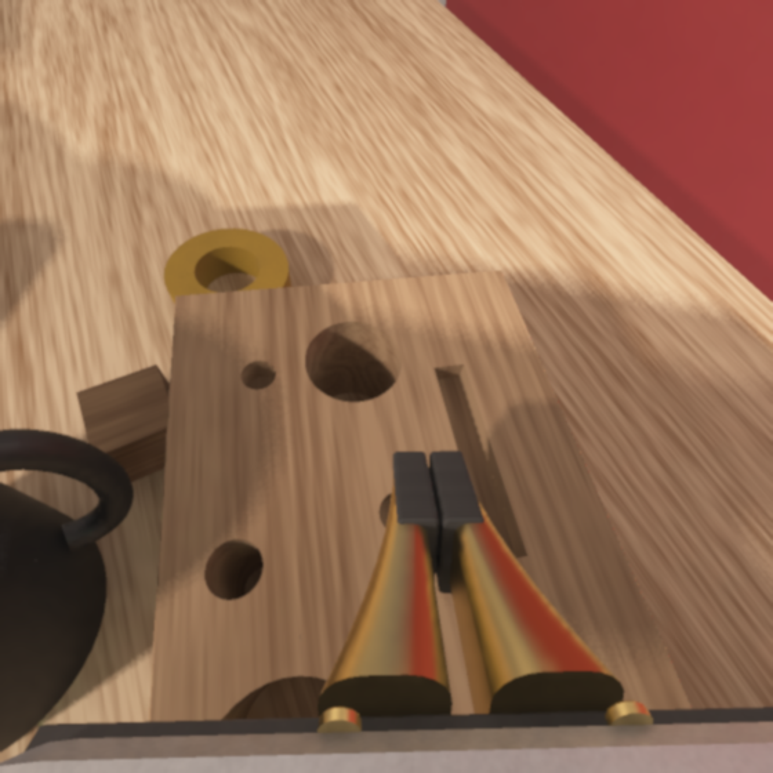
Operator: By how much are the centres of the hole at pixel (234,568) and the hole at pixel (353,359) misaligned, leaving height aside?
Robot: 76 millimeters
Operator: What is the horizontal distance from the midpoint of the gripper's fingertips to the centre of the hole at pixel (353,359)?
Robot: 56 millimeters
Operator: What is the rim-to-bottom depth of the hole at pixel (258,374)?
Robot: 11 millimeters
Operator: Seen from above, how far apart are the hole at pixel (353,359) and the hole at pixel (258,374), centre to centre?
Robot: 33 millimeters
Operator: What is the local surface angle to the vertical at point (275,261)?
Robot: 90°
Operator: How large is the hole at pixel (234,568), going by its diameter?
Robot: 15 millimeters
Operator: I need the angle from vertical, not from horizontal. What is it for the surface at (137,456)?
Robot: 0°
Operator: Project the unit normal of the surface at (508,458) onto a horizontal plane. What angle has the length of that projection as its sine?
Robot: 0°
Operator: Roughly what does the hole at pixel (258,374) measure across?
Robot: 12 millimeters
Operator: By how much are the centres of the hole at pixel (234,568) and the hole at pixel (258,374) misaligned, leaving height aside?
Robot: 62 millimeters
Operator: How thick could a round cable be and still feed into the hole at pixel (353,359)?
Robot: 35 millimeters
